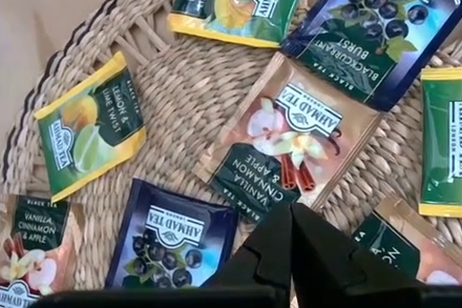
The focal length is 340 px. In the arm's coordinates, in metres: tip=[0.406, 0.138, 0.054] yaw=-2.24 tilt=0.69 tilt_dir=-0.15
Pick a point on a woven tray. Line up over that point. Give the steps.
Woven tray: pixel (182, 114)
Spot straight below the gripper: (322, 222)
Gap right in the image ≈ -0.074 m
Gap up in the image ≈ 0.058 m
Image right, in the arm's axes = (cos(yaw), sin(yaw)) = (cos(-2.24), sin(-2.24)) = (-0.620, -0.784)
Image up, in the arm's axes = (-sin(yaw), cos(yaw)) = (0.784, -0.620)
Move = gap right * image right + gap up * image up = -0.074 * (-0.620, -0.784) + 0.058 * (0.784, -0.620) = (0.091, 0.022) m
Goal = tip + move = (0.406, 0.138) + (0.091, 0.022) = (0.497, 0.160) m
Length of the move = sqrt(0.091^2 + 0.022^2) = 0.094 m
Lined up before moving (within 0.02 m)? 0.094 >= 0.02, so no
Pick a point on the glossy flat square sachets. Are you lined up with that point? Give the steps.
Glossy flat square sachets: pixel (303, 125)
Spot straight below the gripper: (322, 222)
Gap right in the image ≈ -0.008 m
Gap up in the image ≈ 0.045 m
Image right, in the arm's axes = (cos(yaw), sin(yaw)) = (cos(-2.24), sin(-2.24)) = (-0.620, -0.784)
Image up, in the arm's axes = (-sin(yaw), cos(yaw)) = (0.784, -0.620)
Move = gap right * image right + gap up * image up = -0.008 * (-0.620, -0.784) + 0.045 * (0.784, -0.620) = (0.040, -0.022) m
Goal = tip + move = (0.406, 0.138) + (0.040, -0.022) = (0.446, 0.116) m
Length of the move = sqrt(0.040^2 + (-0.022)^2) = 0.046 m
Lined up (within 0.02 m)? 0.046 >= 0.02, so no
